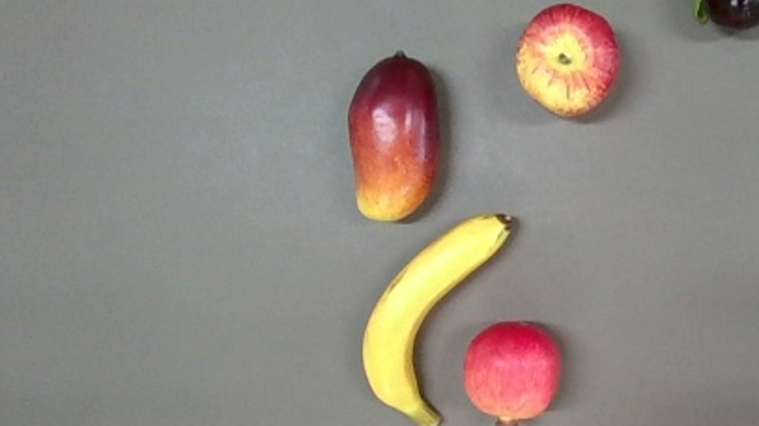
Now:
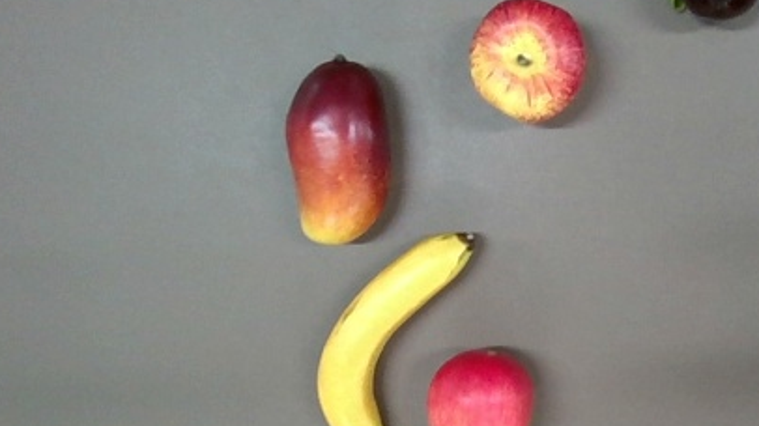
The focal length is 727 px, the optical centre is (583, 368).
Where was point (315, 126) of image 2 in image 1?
[375, 112]
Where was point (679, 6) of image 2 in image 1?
[702, 17]
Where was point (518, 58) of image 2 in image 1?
[560, 57]
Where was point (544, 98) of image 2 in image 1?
[582, 92]
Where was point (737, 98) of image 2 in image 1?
[752, 100]
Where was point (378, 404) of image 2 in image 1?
[416, 371]
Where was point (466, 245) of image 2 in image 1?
[504, 225]
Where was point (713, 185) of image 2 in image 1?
[728, 178]
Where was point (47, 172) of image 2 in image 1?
[130, 151]
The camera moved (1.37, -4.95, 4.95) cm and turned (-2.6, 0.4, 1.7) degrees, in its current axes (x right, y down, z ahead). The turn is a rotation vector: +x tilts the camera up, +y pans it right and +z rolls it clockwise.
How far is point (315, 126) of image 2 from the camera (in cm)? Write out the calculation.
Same point in image 1: (375, 112)
Lens distortion: small
With the camera's turn undone = (375, 112) rotated by (2.6, -0.4, -1.7) degrees = (358, 80)
Shift in y = 80 − 126 = -46 px
Pixels from centre = 80 − 368 = -288 px
Depth = (focal length × move down − pixels from centre × move ahead) / shift = (727 × (-4.95) − (-288) × 4.95) / (-46) = (-3598.65 − (-1425.6)) / (-46) = -2173.05 / (-46) = 47.2 cm
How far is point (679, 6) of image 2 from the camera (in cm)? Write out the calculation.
Same point in image 1: (702, 17)
Lens distortion: small
With the camera's turn undone = (702, 17) rotated by (2.6, -0.4, -1.7) degrees = (688, -28)
Shift in y = -28 − 6 = -34 px
Pixels from centre = -28 − 368 = -396 px
Depth = (focal length × move down − pixels from centre × move ahead) / shift = (727 × (-4.95) − (-396) × 4.95) / (-34) = (-3598.65 − (-1960.2)) / (-34) = -1638.45 / (-34) = 48.2 cm
